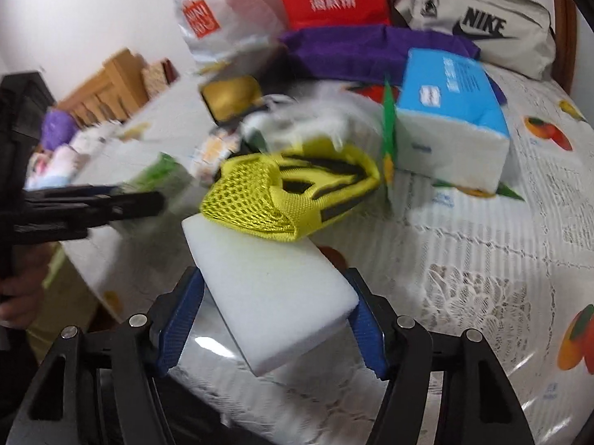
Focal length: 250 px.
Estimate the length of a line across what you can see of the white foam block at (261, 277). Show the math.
Physical span ≈ 4.6 cm
Edge pixels: (215, 301), (319, 249)
Span in pixels = sqrt((319 - 215)^2 + (301 - 249)^2) = 116 px
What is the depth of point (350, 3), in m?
0.367
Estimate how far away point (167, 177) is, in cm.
17.6
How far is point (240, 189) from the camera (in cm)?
10.1
